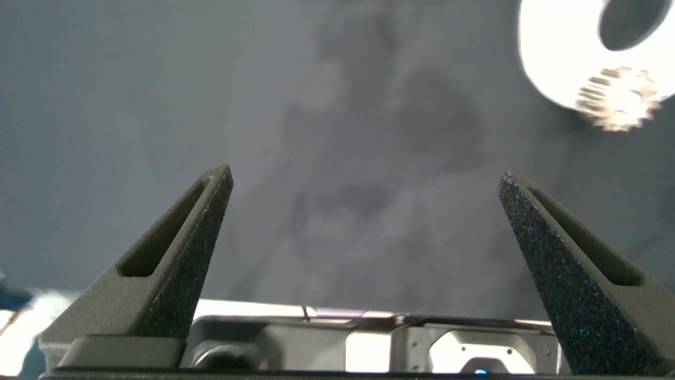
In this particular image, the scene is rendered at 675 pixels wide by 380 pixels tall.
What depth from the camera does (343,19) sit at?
0.25 metres

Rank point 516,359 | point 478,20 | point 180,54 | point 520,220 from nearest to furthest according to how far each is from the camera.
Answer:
point 520,220 < point 478,20 < point 180,54 < point 516,359

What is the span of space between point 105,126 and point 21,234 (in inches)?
6.94

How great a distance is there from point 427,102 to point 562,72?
3.90 inches

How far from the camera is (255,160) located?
12.07 inches

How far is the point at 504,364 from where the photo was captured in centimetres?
43.7

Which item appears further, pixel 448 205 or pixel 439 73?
pixel 448 205

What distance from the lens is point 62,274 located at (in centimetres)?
38.0

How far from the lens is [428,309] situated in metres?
0.37

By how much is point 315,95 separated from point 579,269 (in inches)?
9.10

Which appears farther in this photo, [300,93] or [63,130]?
[63,130]

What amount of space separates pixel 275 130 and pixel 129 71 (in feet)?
0.42

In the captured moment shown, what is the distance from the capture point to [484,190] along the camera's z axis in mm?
304

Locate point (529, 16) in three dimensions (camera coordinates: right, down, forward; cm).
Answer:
(13.6, -12.2, 23.9)

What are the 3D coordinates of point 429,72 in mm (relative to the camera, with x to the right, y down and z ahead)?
(72, -91, 265)

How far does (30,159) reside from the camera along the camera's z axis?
32.0 centimetres

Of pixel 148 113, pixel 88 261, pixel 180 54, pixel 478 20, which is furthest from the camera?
pixel 88 261

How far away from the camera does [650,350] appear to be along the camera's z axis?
0.06 metres

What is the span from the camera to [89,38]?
0.27m

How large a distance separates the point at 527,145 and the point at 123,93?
13.47 inches

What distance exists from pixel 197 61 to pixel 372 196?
18.5 centimetres

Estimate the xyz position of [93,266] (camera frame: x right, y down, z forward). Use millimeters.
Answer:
(-267, 84, 372)

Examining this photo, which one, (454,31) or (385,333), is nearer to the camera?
(454,31)
